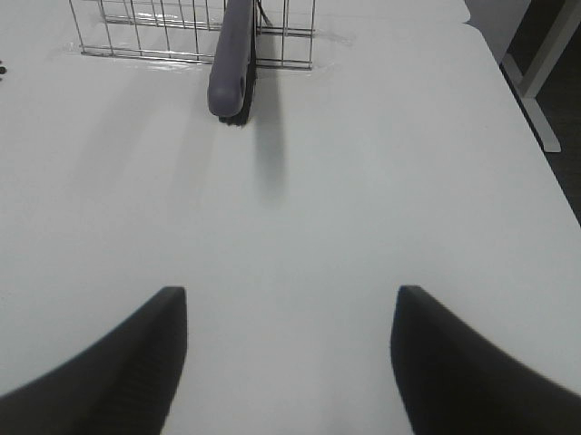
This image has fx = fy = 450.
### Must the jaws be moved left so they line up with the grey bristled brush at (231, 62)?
Yep

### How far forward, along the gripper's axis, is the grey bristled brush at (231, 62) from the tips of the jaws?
29.5 cm

